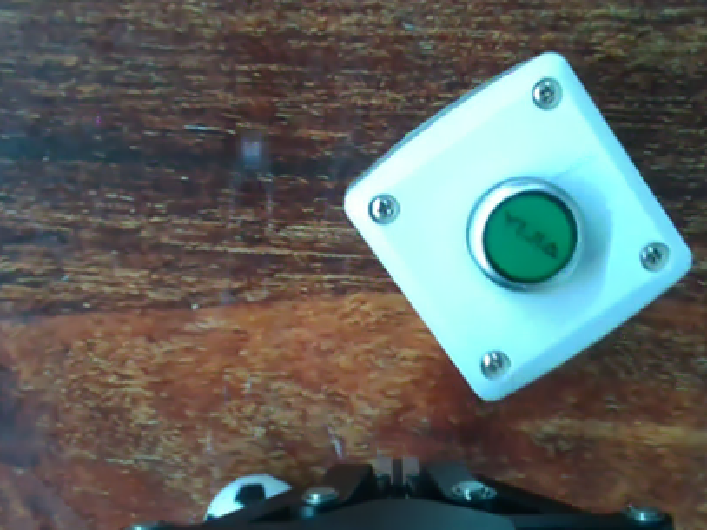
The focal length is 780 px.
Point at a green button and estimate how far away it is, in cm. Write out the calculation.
Pixel: (530, 235)
Endpoints: (515, 282), (544, 193)
Size in the image = sqrt((544 - 515)^2 + (282 - 193)^2) = 94 px
Real size ≈ 2.3 cm
Distance = focal length * real size / size in the image = 780 * 2.3 / 94 = 19.1 cm
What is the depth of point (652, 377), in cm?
29.3
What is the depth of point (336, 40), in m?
0.27
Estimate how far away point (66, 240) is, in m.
0.28
